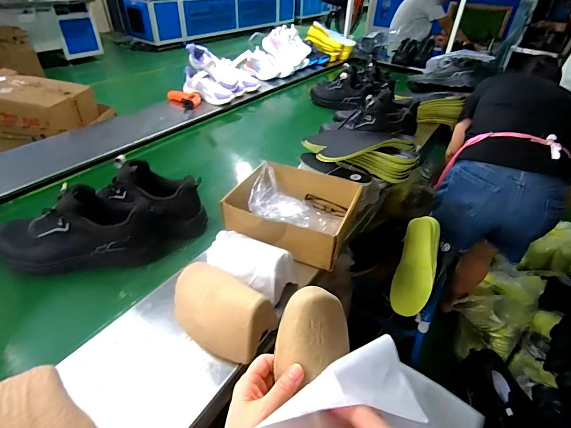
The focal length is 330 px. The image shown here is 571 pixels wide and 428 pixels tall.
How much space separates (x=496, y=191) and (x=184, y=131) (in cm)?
106.8

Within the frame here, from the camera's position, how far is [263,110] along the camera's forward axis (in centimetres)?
173.3

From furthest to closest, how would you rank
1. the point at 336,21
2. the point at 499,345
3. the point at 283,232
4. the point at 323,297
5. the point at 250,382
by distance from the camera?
the point at 336,21
the point at 499,345
the point at 283,232
the point at 323,297
the point at 250,382

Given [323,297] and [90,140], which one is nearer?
[323,297]

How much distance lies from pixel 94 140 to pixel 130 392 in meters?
1.066

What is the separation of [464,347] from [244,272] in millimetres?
1061

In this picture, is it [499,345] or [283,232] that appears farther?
[499,345]

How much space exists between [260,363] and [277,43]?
1.675 meters

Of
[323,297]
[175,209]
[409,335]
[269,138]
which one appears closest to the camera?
[323,297]

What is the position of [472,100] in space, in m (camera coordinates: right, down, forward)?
(0.652, -0.394, 1.127)

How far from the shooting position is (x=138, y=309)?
0.611 m

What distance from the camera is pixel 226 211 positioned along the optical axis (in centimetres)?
71.4

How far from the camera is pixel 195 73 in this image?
138.2 cm

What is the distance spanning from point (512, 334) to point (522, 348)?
0.072m

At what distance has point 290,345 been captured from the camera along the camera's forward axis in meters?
0.366

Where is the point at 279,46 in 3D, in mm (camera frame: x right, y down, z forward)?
(-28, -858, 1683)

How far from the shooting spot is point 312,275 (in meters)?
0.687

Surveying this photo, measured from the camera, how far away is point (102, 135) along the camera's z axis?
1.295 meters

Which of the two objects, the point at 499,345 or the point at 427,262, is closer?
the point at 427,262

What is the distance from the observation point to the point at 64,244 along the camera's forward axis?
0.677m

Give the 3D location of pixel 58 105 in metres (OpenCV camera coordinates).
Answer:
(-1.092, -0.523, 1.618)

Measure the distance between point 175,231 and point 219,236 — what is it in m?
0.117

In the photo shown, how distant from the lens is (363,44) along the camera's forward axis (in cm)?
214.2
